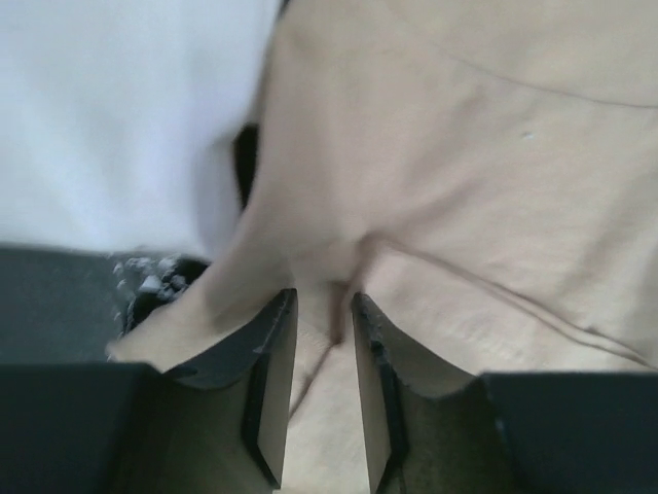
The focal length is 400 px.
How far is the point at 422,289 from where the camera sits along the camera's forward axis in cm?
16.8

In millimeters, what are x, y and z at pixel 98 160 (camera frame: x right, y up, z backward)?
(-59, 23, -101)

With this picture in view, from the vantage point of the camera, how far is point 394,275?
0.163 m

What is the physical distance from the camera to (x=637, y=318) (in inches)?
7.73

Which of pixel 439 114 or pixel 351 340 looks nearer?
pixel 439 114

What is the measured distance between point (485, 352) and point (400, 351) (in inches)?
4.51

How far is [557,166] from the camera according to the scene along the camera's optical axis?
6.16 inches

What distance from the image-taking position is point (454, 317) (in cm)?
17.6

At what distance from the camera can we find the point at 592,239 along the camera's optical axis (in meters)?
0.173

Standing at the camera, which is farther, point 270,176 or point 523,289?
point 523,289

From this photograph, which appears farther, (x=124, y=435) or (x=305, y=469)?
(x=305, y=469)

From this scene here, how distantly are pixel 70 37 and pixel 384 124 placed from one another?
0.092 meters

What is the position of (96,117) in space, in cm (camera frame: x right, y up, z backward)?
(-5.8, 3.3, -9.8)

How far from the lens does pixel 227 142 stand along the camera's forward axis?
108 mm

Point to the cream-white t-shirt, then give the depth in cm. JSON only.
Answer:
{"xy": [112, 112], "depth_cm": 9.8}

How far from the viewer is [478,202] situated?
157 millimetres

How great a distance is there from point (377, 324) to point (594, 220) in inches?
4.77

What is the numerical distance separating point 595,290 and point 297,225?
144 millimetres

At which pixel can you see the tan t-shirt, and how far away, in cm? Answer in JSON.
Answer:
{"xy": [463, 184], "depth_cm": 15.3}
